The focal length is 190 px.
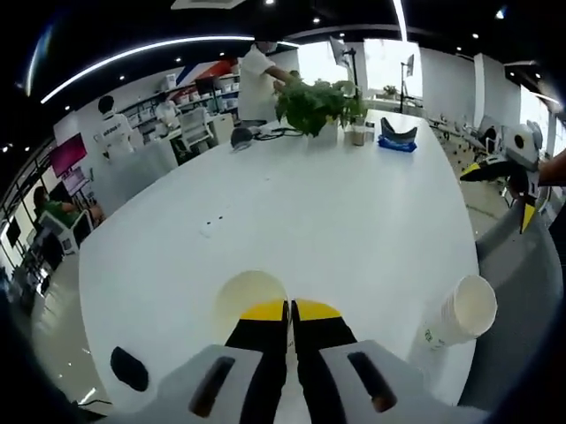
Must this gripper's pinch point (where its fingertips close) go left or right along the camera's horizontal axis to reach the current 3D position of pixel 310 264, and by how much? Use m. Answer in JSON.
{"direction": "right", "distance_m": 0.043}

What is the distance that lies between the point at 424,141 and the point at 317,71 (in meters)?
5.413

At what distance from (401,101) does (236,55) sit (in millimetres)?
5379

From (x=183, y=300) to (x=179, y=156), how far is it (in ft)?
9.257

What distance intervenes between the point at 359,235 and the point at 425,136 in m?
0.960

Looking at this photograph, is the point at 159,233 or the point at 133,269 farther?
the point at 159,233

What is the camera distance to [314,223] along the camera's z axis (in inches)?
15.21

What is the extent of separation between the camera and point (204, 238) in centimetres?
39.3

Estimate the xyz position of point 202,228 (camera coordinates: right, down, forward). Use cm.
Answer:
(-20.5, 4.0, 42.3)

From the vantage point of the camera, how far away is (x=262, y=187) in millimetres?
531

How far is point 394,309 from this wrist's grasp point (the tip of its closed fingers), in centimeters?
20.9

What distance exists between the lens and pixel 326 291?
0.265 meters

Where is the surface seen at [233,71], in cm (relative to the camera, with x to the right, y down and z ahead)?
(-183.0, -472.3, 482.3)

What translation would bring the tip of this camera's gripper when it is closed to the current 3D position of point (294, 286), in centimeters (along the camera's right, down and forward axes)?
(1.3, 6.8, 15.6)

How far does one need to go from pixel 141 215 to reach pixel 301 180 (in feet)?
1.870

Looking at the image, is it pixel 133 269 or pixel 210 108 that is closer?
pixel 133 269

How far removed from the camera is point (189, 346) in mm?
204

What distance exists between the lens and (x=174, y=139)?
7.433ft

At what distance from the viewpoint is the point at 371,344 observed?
0.172ft

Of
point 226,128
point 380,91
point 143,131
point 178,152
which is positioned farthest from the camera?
point 380,91

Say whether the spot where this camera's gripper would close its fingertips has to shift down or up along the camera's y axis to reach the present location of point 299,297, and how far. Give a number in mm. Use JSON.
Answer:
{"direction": "down", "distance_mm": 80}

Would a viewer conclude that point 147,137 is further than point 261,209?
Yes

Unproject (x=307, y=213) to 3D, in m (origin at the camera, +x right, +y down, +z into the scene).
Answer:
(0.045, 0.003, 0.417)

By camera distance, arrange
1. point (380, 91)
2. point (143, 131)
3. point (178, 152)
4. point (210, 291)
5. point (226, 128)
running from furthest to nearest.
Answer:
point (380, 91) > point (143, 131) > point (226, 128) > point (178, 152) > point (210, 291)

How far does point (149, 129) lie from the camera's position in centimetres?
333.5

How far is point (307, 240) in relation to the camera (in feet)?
1.160

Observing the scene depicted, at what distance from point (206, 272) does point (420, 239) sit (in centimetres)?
42.5
